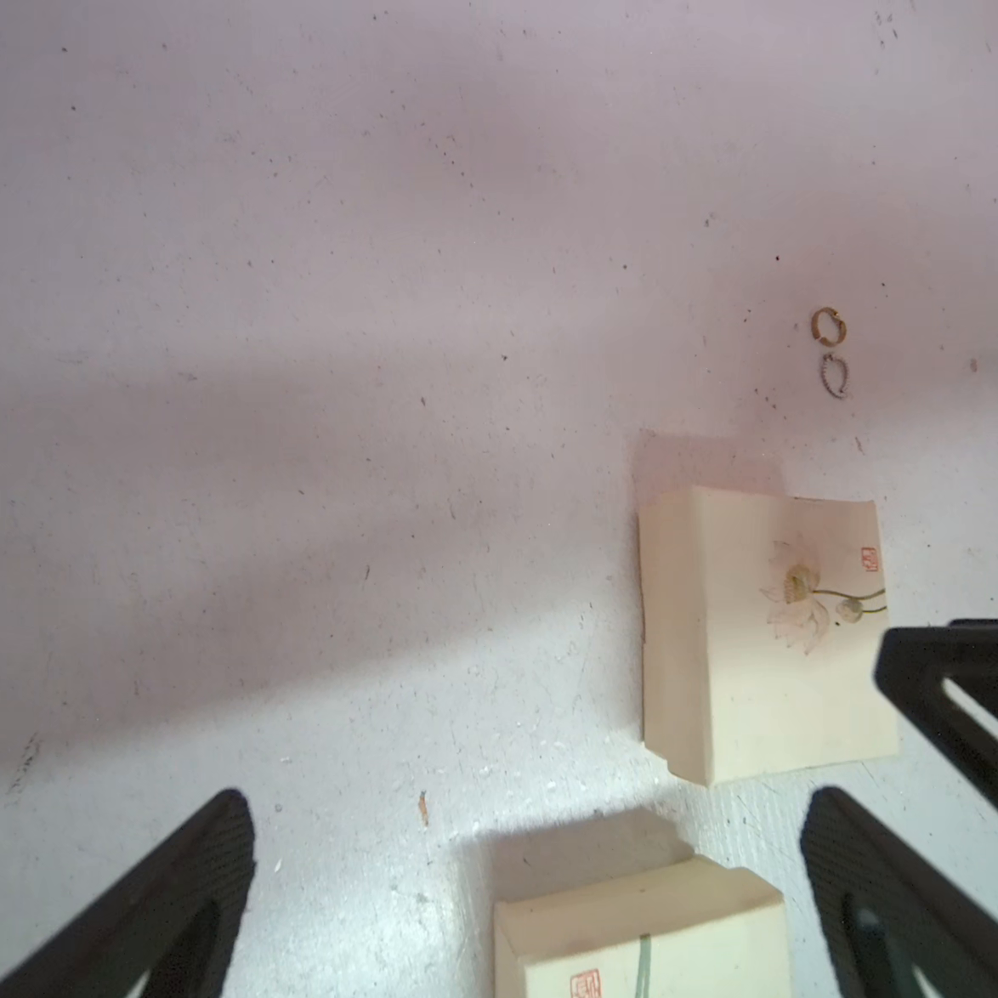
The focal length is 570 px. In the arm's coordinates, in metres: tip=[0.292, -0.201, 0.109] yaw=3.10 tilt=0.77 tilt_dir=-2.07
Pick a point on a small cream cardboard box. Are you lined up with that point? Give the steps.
Small cream cardboard box: pixel (764, 575)
Going straight down, the gripper lands at: (409, 734)
Error right in the picture ~ 0.113 m
Error up in the picture ~ 0.047 m
Picture right, in the arm's axes = (cos(yaw), sin(yaw)) = (cos(3.10), sin(3.10)) = (-0.999, 0.042)
Picture up, in the arm's axes = (-sin(yaw), cos(yaw)) = (-0.042, -0.999)
Move = error right * picture right + error up * picture up = 0.113 * (-0.999, 0.042) + 0.047 * (-0.042, -0.999) = (-0.115, -0.042) m
New position = tip + move = (0.292, -0.201) + (-0.115, -0.042) = (0.177, -0.243) m
Distance to move = sqrt((-0.115)**2 + (-0.042)**2) = 0.122 m
Lined up (within 0.02 m)? 0.122 >= 0.02, so no
